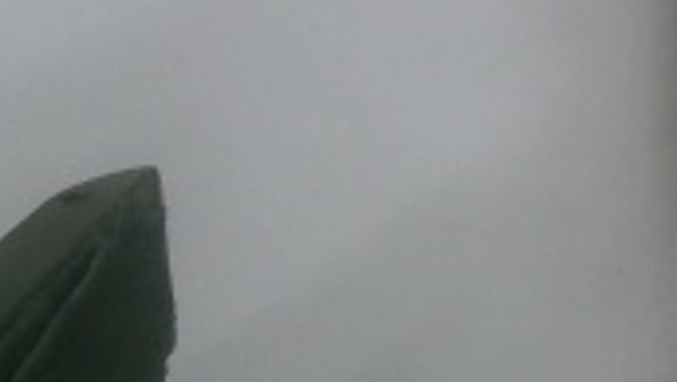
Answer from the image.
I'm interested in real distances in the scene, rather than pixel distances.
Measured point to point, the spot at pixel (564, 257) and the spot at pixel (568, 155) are 2.7 cm apart.
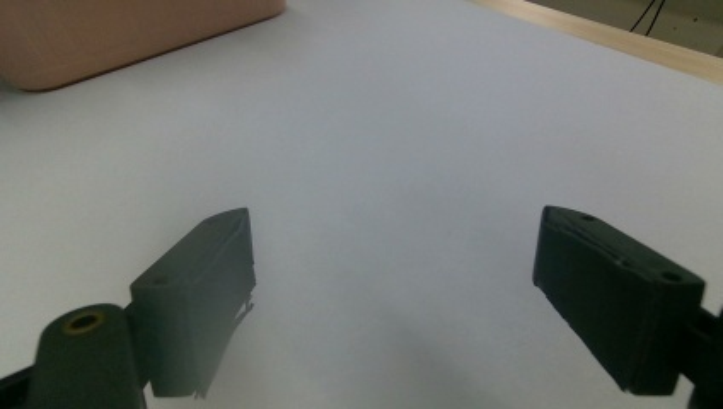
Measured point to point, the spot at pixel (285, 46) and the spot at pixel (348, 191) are 18.7 cm apart.
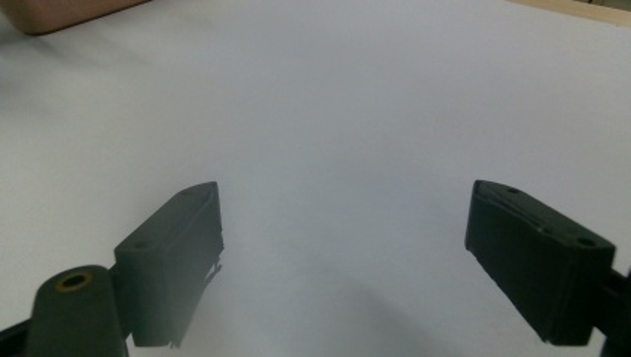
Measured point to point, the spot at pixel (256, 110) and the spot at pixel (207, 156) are 5.4 cm apart.
